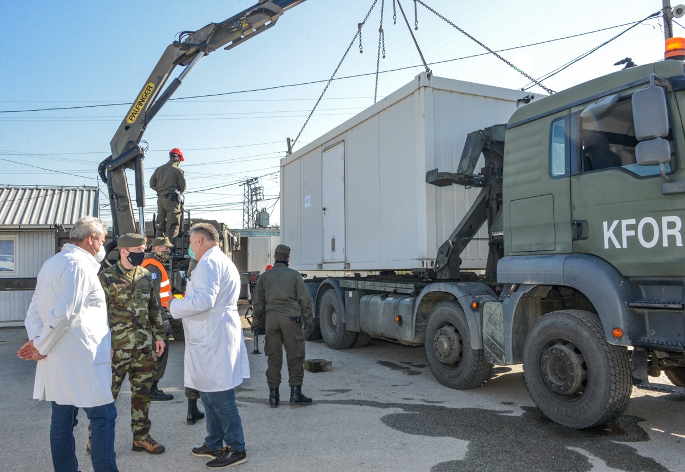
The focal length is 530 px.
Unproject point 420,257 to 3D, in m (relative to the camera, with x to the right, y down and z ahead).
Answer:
(1.00, 0.28, 6.75)

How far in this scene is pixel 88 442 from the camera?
14.1 ft

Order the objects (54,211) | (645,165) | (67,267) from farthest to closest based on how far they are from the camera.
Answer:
(54,211), (645,165), (67,267)

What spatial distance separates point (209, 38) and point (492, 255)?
7012mm

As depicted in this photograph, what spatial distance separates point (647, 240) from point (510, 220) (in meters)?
1.51

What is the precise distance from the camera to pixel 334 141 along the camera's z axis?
9.50 m

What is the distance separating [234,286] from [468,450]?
87.2 inches

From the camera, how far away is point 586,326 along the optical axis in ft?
14.3

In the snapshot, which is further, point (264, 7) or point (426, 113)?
point (264, 7)

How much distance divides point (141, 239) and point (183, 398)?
249 centimetres

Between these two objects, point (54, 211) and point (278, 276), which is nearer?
point (278, 276)

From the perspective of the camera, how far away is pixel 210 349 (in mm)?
3820

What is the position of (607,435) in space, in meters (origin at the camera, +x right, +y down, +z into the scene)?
(2.21, 1.67, 4.41)

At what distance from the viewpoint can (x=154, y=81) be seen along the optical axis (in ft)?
33.0

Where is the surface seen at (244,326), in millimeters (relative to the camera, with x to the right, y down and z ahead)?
(-2504, 2307, 13508)

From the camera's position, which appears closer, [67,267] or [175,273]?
[67,267]

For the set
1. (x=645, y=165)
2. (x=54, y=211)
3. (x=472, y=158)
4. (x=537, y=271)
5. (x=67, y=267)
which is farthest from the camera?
(x=54, y=211)

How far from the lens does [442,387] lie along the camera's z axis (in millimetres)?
6391

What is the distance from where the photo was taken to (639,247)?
4.14m

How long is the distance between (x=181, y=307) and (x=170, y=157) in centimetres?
657

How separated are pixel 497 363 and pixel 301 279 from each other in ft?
7.38

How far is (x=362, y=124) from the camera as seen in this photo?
8.45 m

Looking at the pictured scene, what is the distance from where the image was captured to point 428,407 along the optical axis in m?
5.41
